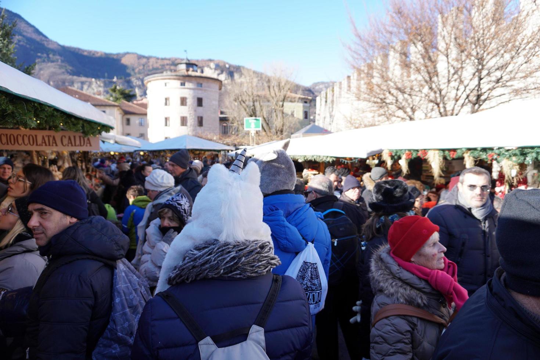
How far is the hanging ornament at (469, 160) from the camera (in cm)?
515.2
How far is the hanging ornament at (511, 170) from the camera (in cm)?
469.5
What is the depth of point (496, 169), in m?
5.254
